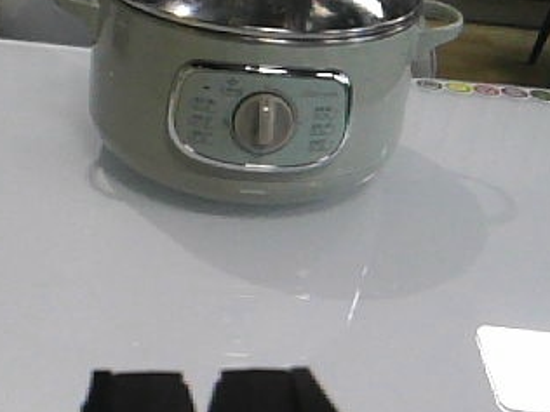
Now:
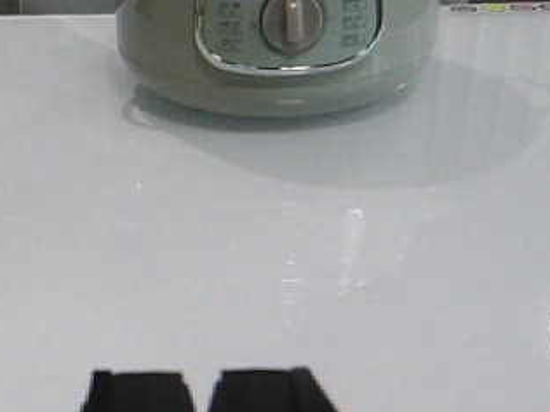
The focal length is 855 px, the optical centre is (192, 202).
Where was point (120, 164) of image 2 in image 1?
[81, 239]
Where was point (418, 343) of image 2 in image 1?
out of view
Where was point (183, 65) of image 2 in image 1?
[152, 145]
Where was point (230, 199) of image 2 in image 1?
[185, 295]
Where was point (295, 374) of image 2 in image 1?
on the gripper
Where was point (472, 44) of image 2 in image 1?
[433, 128]
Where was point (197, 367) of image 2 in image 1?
out of view
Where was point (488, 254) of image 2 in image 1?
[424, 389]
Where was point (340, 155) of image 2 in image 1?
[295, 252]
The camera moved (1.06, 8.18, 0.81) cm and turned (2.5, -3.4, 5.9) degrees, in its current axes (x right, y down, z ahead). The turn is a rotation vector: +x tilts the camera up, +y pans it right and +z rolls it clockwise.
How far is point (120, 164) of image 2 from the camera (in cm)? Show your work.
Match in image 1: (81, 239)
Lens distortion: small
Without the rotation = (81, 239) rotated by (-2.5, 3.4, -5.9) degrees = (138, 285)
Parallax in y = 285 − 164 = 121 px
Pixels from centre = 285 − 202 = 83 px
Depth = (focal length × move down − pixels from centre × move ahead) ÷ parallax = (855 × 8.18 − 83 × 0.81) ÷ 121 = (6993.9 − 67.23) ÷ 121 = 6926.67 ÷ 121 = 57.2 cm
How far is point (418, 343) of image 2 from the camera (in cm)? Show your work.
Match in image 1: out of view, so can't triangulate
Estimated depth ≈ 38.9 cm
